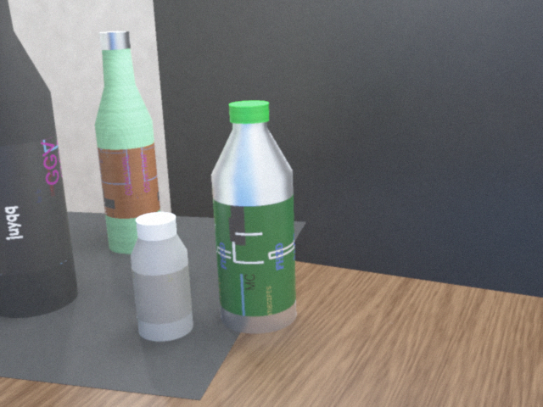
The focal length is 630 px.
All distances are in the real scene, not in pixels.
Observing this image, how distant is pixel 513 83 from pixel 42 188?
578 millimetres

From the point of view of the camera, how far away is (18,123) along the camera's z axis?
0.50 m

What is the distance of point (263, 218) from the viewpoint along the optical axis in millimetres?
470

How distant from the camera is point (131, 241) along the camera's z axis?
26.50 inches

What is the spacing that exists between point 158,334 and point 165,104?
60.5 cm

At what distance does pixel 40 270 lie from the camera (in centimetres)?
53.3

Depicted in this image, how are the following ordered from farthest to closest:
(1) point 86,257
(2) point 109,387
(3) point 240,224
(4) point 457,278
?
(4) point 457,278 → (1) point 86,257 → (3) point 240,224 → (2) point 109,387

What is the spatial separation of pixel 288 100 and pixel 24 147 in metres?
0.49

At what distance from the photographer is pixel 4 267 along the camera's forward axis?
0.53m

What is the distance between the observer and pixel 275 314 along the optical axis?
1.628ft

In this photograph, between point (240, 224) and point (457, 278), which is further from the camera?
point (457, 278)

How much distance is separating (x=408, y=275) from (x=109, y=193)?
1.535 feet

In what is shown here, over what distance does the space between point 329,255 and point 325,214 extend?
2.65 inches

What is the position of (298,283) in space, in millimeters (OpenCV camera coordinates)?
(25, 75, 588)

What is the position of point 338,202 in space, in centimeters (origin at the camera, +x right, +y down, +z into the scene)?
(10.0, -0.2, 93.8)

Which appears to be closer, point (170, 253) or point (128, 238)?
point (170, 253)

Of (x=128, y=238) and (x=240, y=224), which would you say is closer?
(x=240, y=224)

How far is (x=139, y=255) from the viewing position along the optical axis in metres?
0.48

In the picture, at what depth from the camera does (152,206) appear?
676 millimetres

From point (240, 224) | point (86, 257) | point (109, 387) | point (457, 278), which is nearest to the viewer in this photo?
point (109, 387)

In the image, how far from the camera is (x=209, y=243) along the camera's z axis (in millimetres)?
698

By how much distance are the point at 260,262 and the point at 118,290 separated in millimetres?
176

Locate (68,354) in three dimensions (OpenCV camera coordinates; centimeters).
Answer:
(-15.5, 11.5, 47.6)
